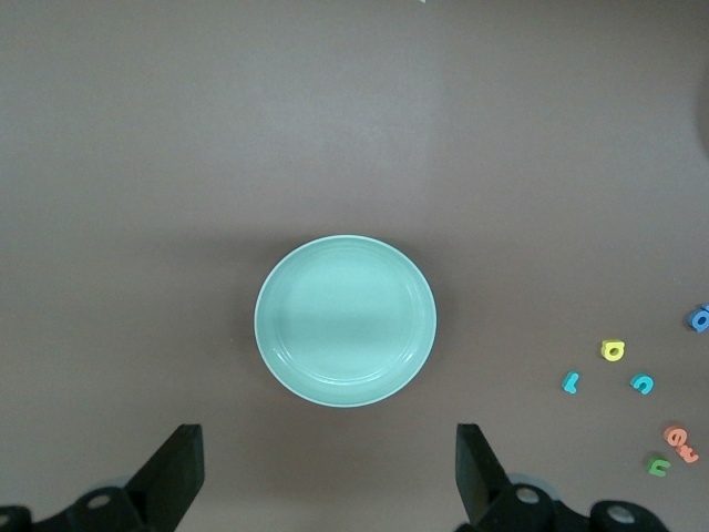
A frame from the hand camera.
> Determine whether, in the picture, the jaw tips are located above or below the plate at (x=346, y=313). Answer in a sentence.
The jaw tips appear below the plate at (x=346, y=313) in the picture.
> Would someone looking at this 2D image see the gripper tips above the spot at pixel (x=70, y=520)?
Yes.
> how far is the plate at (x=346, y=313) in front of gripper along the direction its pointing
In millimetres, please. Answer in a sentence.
Moving straight along its axis, the tool tip reaches the level of the plate at (x=346, y=313) after 323 millimetres.
